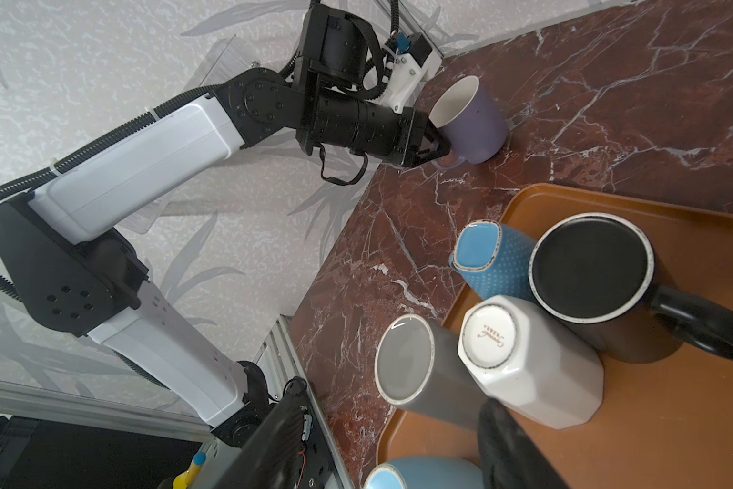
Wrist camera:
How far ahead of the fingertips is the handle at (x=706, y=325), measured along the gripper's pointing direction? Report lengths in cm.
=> Roughly 7.8 centimeters ahead of the tips.
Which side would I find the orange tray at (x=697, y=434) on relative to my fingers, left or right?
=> That's right.
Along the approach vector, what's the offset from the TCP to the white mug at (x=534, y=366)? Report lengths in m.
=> 0.093 meters or so.
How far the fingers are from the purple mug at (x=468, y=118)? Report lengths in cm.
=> approx 40.8 centimeters
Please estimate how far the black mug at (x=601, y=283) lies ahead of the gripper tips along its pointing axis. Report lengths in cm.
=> About 11.6 centimeters.
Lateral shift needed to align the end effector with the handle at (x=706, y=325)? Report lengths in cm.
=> For the handle at (x=706, y=325): 18.7 centimeters to the right.
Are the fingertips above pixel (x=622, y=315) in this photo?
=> No.
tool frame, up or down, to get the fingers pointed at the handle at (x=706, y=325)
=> To aim directly at the handle at (x=706, y=325), the end effector must shift, in its own frame, down.
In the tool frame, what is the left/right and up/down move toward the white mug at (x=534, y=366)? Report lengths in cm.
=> In the tool frame, pointing the fingers straight at the white mug at (x=534, y=366) calls for a shift of 10.5 centimeters to the right and 9.1 centimeters down.
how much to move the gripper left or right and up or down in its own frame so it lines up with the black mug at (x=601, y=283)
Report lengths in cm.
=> In the tool frame, pointing the fingers straight at the black mug at (x=601, y=283) calls for a shift of 15.0 centimeters to the right and 4.3 centimeters down.
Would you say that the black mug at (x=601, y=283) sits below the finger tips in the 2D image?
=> No.
